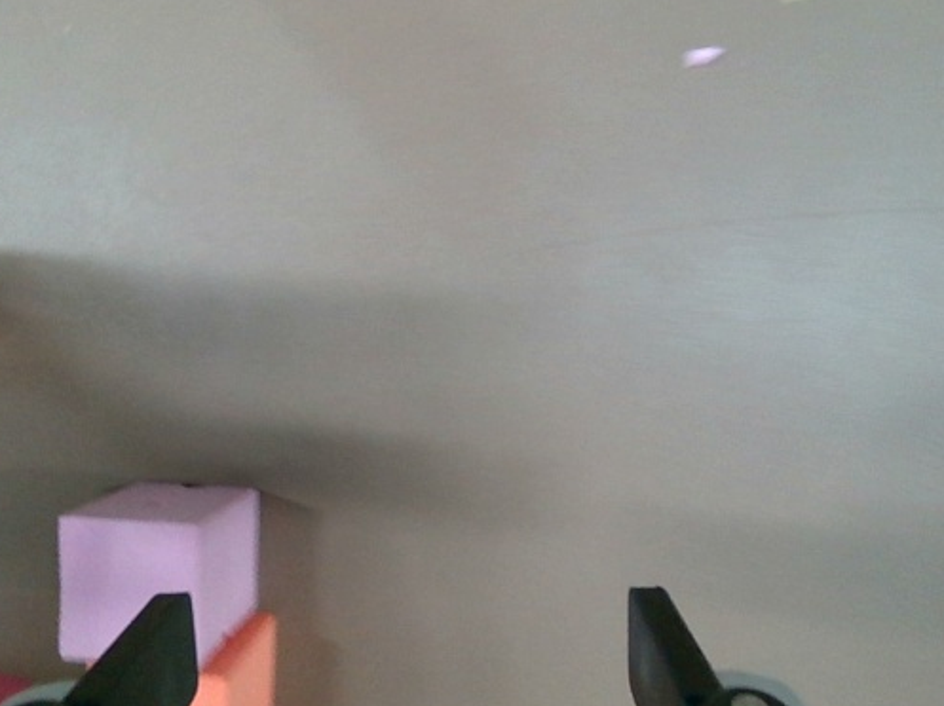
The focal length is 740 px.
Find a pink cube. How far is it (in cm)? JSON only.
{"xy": [143, 541], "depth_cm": 28.3}
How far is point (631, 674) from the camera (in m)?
0.146
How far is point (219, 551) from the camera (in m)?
0.303
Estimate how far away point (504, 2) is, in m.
0.327
